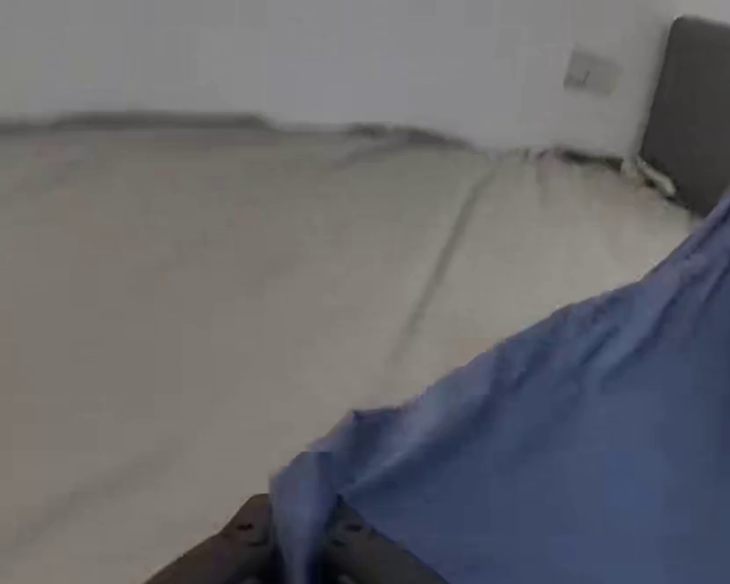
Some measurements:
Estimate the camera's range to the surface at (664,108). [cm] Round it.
126 centimetres

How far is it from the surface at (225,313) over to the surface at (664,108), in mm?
1392 millimetres

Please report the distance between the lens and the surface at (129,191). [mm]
729 millimetres

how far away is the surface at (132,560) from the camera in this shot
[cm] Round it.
28 centimetres

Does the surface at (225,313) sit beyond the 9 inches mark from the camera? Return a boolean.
True

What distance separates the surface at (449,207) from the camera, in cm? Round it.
85 centimetres

